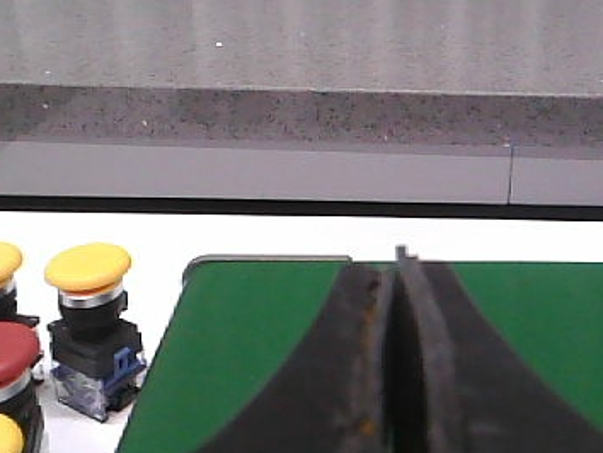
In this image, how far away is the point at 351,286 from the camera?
11.4 cm

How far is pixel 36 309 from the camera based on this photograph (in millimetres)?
509

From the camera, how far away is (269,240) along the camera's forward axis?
57.5cm

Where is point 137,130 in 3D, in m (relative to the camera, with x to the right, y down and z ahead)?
(-0.114, -0.068, 0.593)

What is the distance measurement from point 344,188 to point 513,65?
157 mm

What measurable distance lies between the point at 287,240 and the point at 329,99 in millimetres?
100

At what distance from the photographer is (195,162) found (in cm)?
60.3

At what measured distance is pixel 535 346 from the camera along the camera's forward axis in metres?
0.341

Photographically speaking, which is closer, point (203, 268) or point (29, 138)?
point (203, 268)

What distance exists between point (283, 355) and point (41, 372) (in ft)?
0.530

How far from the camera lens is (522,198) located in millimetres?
593

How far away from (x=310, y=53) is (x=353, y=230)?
5.86 inches

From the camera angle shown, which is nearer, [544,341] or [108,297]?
[544,341]

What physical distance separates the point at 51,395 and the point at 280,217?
21.3 cm

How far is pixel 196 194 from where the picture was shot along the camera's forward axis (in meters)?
0.617

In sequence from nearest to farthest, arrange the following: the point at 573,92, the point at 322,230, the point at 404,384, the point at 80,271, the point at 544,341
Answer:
the point at 404,384, the point at 544,341, the point at 80,271, the point at 573,92, the point at 322,230

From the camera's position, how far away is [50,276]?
395 mm

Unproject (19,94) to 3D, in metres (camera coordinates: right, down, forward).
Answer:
(-0.190, -0.091, 0.586)

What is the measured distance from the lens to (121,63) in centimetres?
61.4

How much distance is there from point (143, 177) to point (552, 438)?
1.838 ft

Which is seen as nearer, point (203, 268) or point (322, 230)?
point (203, 268)

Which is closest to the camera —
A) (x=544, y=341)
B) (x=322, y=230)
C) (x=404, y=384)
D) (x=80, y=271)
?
(x=404, y=384)

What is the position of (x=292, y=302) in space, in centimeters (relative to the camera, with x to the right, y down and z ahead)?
(-0.4, 3.3, 37.7)
